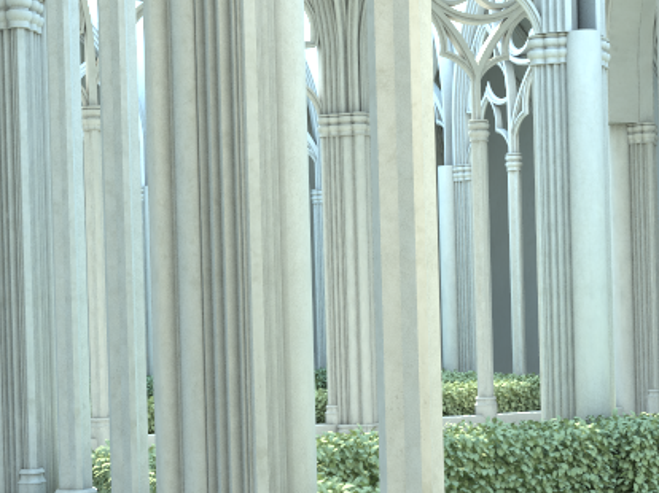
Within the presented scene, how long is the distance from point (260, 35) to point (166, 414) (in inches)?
60.1

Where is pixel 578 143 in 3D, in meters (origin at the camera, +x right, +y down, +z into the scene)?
(2.03, -0.83, 11.53)

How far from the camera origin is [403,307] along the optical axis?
13.6ft

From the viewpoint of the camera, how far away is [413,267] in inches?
162

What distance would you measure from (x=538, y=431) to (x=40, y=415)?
360cm

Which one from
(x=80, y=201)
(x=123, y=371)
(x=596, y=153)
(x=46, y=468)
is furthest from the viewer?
(x=596, y=153)

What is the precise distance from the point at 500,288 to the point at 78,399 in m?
21.2

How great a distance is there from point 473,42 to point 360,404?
299 inches

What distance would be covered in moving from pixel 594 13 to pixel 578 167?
1310 millimetres

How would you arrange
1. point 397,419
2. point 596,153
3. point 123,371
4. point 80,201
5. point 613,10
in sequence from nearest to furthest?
point 397,419 → point 123,371 → point 80,201 → point 596,153 → point 613,10

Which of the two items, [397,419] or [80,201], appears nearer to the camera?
[397,419]

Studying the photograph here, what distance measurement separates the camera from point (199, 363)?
5.52m

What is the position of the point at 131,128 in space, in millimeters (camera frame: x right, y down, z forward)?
(-1014, -604, 7300)

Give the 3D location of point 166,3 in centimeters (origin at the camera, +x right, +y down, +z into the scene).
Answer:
(-64, -96, 566)

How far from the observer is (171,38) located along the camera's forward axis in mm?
5653

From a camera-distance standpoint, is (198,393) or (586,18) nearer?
(198,393)

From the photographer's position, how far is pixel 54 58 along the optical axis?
27.8ft

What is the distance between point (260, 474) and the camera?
17.7 ft

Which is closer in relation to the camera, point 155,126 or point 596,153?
point 155,126

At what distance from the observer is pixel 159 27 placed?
5.65 metres

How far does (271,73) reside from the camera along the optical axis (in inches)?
222

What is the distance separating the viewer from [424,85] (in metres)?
4.22

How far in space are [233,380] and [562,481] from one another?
5461 millimetres
